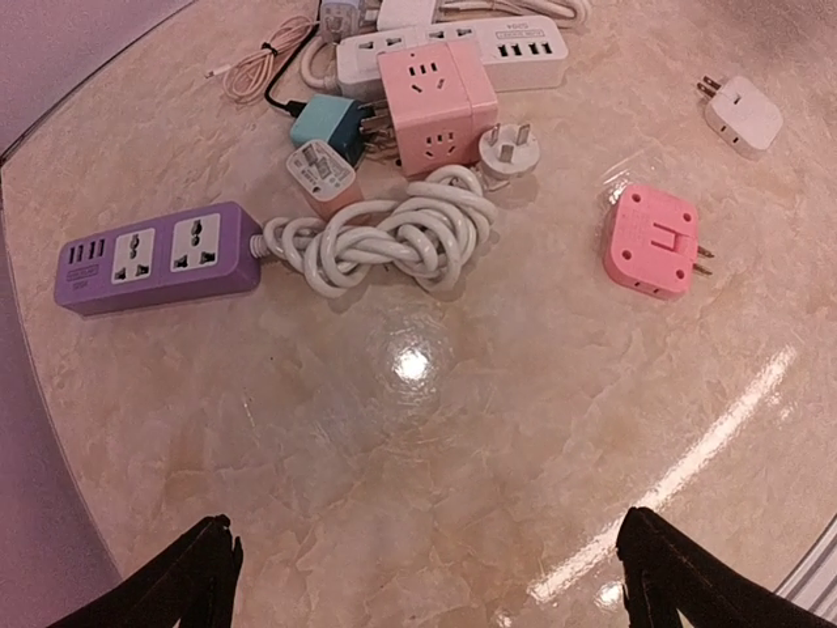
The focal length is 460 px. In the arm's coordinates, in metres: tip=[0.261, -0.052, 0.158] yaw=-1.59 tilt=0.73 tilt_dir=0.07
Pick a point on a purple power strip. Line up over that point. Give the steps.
Purple power strip: at (157, 255)
Where the gripper would land: (445, 482)
Error right in the picture ≈ -0.171 m
Error up in the picture ≈ 0.129 m
Picture right, in the arm's axes = (cos(yaw), sin(yaw)) = (cos(-1.59), sin(-1.59)) = (-0.019, -1.000)
Picture up, in the arm's axes = (-sin(yaw), cos(yaw)) = (1.000, -0.019)
Move = error right × picture right + error up × picture up = -0.171 × (-0.019, -1.000) + 0.129 × (1.000, -0.019) = (0.132, 0.169) m
Target = tip + move = (0.261, -0.052) + (0.132, 0.169) = (0.393, 0.117) m
Length of the move = √(0.132² + 0.169²) = 0.214 m
Already lined up (within 0.02 m)? 0.214 ≥ 0.02, so no
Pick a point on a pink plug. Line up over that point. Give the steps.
Pink plug: at (649, 241)
Where the gripper would land: (445, 482)
Error right in the picture ≈ 0.127 m
Error up in the picture ≈ 0.129 m
Picture right, in the arm's axes = (cos(yaw), sin(yaw)) = (cos(-1.59), sin(-1.59)) = (-0.019, -1.000)
Picture up, in the arm's axes = (-sin(yaw), cos(yaw)) = (1.000, -0.019)
Move = error right × picture right + error up × picture up = 0.127 × (-0.019, -1.000) + 0.129 × (1.000, -0.019) = (0.127, -0.129) m
Target = tip + move = (0.261, -0.052) + (0.127, -0.129) = (0.388, -0.181) m
Length of the move = √(0.127² + (-0.129)²) = 0.181 m
Already lined up (within 0.02 m)? 0.181 ≥ 0.02, so no
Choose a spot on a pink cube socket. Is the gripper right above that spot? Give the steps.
Pink cube socket: at (436, 89)
Where the gripper would land: (445, 482)
Error right in the picture ≈ 0.004 m
Error up in the picture ≈ 0.204 m
Picture right, in the arm's axes = (cos(yaw), sin(yaw)) = (cos(-1.59), sin(-1.59)) = (-0.019, -1.000)
Picture up, in the arm's axes = (-sin(yaw), cos(yaw)) = (1.000, -0.019)
Move = error right × picture right + error up × picture up = 0.004 × (-0.019, -1.000) + 0.204 × (1.000, -0.019) = (0.204, -0.008) m
Target = tip + move = (0.261, -0.052) + (0.204, -0.008) = (0.465, -0.060) m
Length of the move = √(0.204² + (-0.008)²) = 0.204 m
Lined up (within 0.02 m)? 0.204 ≥ 0.02, so no
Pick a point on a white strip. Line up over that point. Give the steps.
White strip: at (526, 63)
Where the gripper would land: (445, 482)
Error right in the picture ≈ 0.065 m
Error up in the picture ≈ 0.257 m
Picture right, in the arm's axes = (cos(yaw), sin(yaw)) = (cos(-1.59), sin(-1.59)) = (-0.019, -1.000)
Picture up, in the arm's axes = (-sin(yaw), cos(yaw)) = (1.000, -0.019)
Move = error right × picture right + error up × picture up = 0.065 × (-0.019, -1.000) + 0.257 × (1.000, -0.019) = (0.256, -0.070) m
Target = tip + move = (0.261, -0.052) + (0.256, -0.070) = (0.517, -0.122) m
Length of the move = √(0.256² + (-0.070)²) = 0.265 m
Already lined up (within 0.02 m)? 0.265 ≥ 0.02, so no
